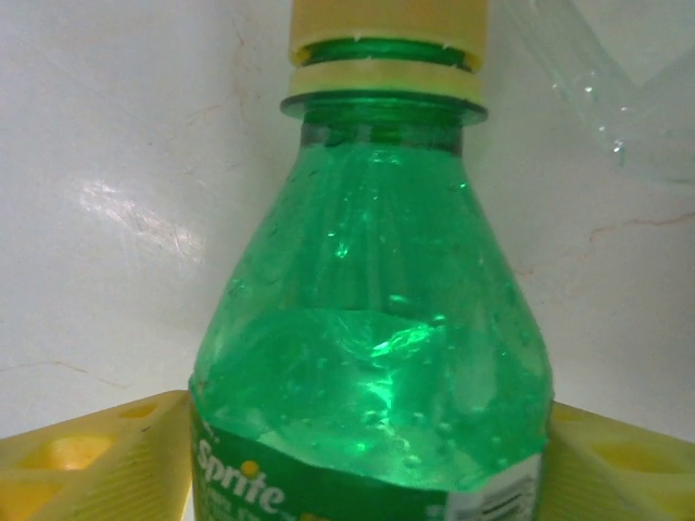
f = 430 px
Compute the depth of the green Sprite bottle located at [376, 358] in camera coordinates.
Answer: 2.3 in
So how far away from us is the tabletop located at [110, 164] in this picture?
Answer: 3.7 in
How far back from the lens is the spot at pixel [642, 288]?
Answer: 3.8 in
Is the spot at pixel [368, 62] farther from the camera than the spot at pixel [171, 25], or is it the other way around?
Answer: the spot at pixel [171, 25]
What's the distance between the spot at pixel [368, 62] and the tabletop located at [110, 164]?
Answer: 2.6 in
